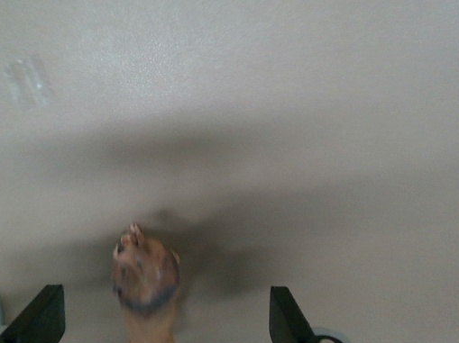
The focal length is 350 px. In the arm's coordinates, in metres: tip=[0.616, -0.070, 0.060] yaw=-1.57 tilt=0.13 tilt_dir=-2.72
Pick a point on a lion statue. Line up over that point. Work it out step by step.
Lion statue: at (144, 299)
Spot straight below the gripper: (168, 289)
Offset right in the picture ≈ -0.011 m
Offset up in the picture ≈ -0.002 m
Picture right, in the arm's axes = (cos(yaw), sin(yaw)) = (cos(-1.57), sin(-1.57)) = (0.001, -1.000)
Picture up, in the arm's axes = (-sin(yaw), cos(yaw)) = (1.000, 0.001)
Move = offset right · picture right + offset up · picture up = -0.011 · (0.001, -1.000) + (-0.002) · (1.000, 0.001) = (-0.002, 0.011) m
Target = tip + move = (0.616, -0.070) + (-0.002, 0.011) = (0.614, -0.059) m
Distance to move = √((-0.002)² + 0.011²) = 0.011 m
Lined up before moving (within 0.02 m)? 0.011 < 0.02, so yes
